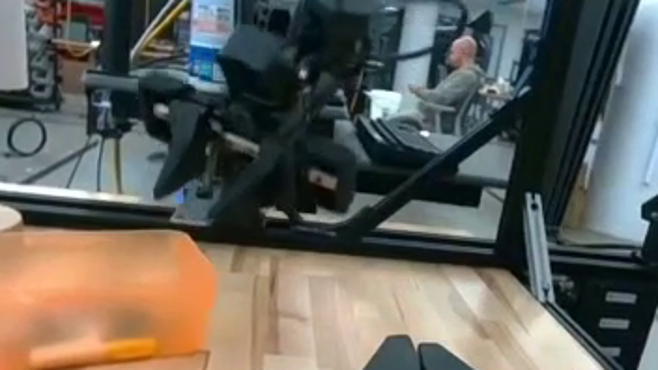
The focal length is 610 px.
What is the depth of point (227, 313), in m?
0.549
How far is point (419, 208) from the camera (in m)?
0.879
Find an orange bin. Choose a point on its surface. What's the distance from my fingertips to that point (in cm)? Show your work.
Where the fingertips would meet: pixel (424, 368), depth ≈ 11.0 cm
Orange bin: pixel (66, 299), depth ≈ 42.2 cm
Forward = object depth - fingertip depth = 42.2 - 11.0 = 31.2 cm
Right of the fingertips ≈ -22.1 cm
Down from the fingertips ≈ 0.7 cm
Straight-line distance = sqrt(forward^2 + right^2 + down^2) = sqrt(31.2^2 + (-22.1)^2 + 0.7^2) = 38.2 cm
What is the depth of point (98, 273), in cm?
43.4
